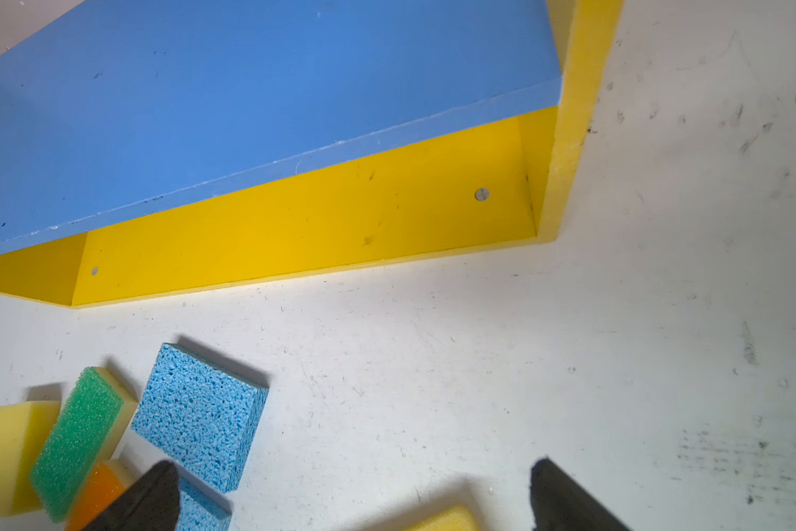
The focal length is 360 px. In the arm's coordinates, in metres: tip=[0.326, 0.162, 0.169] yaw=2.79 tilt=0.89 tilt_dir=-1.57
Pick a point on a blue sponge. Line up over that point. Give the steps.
Blue sponge: at (199, 408)
Where the gripper would land: (447, 438)
Offset right in the picture: about -0.200 m
Offset up in the picture: about 0.018 m
Picture right, in the arm's axes = (cos(yaw), sin(yaw)) = (cos(2.79), sin(2.79)) = (-0.939, 0.344)
Picture up, in the arm's axes = (-sin(yaw), cos(yaw)) = (-0.344, -0.939)
Move = offset right * picture right + offset up * picture up = -0.200 * (-0.939, 0.344) + 0.018 * (-0.344, -0.939) = (0.182, -0.086) m
Target = tip + move = (0.326, 0.162) + (0.182, -0.086) = (0.508, 0.076) m
Length of the move = sqrt(0.182^2 + (-0.086)^2) = 0.201 m
Lined up to begin with (within 0.02 m)? 0.201 >= 0.02, so no
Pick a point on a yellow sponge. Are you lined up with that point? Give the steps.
Yellow sponge: at (20, 426)
Where the gripper would land: (447, 438)
Offset right in the picture: about -0.428 m
Offset up in the picture: about 0.003 m
Picture right, in the arm's axes = (cos(yaw), sin(yaw)) = (cos(2.79), sin(2.79)) = (-0.939, 0.344)
Picture up, in the arm's axes = (-sin(yaw), cos(yaw)) = (-0.344, -0.939)
Move = offset right * picture right + offset up * picture up = -0.428 * (-0.939, 0.344) + 0.003 * (-0.344, -0.939) = (0.401, -0.150) m
Target = tip + move = (0.326, 0.162) + (0.401, -0.150) = (0.727, 0.012) m
Length of the move = sqrt(0.401^2 + (-0.150)^2) = 0.428 m
Lined up (within 0.02 m)? 0.428 >= 0.02, so no
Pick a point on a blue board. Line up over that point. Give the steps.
Blue board: at (217, 79)
Where the gripper would land: (447, 438)
Offset right in the picture: about -0.082 m
Offset up in the picture: about 0.172 m
Picture right, in the arm's axes = (cos(yaw), sin(yaw)) = (cos(2.79), sin(2.79)) = (-0.939, 0.344)
Picture up, in the arm's axes = (-sin(yaw), cos(yaw)) = (-0.344, -0.939)
Move = offset right * picture right + offset up * picture up = -0.082 * (-0.939, 0.344) + 0.172 * (-0.344, -0.939) = (0.018, -0.190) m
Target = tip + move = (0.326, 0.162) + (0.018, -0.190) = (0.344, -0.028) m
Length of the move = sqrt(0.018^2 + (-0.190)^2) = 0.191 m
Lined up to begin with (within 0.02 m)? 0.191 >= 0.02, so no
